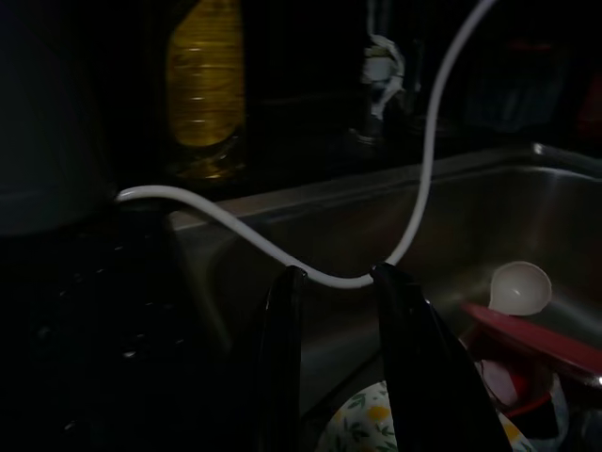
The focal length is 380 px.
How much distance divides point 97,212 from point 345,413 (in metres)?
0.27

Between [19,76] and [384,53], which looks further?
[384,53]

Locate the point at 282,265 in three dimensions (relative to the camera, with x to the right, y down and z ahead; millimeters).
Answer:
(-20, 38, 358)

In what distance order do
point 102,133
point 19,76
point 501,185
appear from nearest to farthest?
point 19,76 < point 102,133 < point 501,185

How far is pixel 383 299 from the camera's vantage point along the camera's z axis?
9.2 cm

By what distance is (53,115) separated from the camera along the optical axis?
0.24 meters

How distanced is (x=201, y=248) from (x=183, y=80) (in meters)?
0.15

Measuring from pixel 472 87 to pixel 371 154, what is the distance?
21.7 cm

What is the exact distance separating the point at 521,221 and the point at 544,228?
0.03 meters

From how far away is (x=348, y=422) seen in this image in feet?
1.11

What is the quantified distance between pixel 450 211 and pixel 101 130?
1.266 ft

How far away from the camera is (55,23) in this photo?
23.7cm

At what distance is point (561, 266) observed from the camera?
49.8cm

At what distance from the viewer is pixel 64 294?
213mm

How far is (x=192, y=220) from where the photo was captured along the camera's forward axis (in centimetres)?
33.1

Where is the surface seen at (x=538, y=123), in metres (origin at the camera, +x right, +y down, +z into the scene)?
(0.339, -0.145, 0.545)

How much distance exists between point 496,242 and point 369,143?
0.24m

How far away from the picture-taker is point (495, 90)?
0.50 metres

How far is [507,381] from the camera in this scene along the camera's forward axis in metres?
0.40

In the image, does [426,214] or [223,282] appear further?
[426,214]

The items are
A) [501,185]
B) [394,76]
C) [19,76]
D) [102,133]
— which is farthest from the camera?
[501,185]

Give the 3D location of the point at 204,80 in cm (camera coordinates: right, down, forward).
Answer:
(-8.7, -12.7, 33.4)

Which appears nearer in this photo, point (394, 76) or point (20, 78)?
point (20, 78)
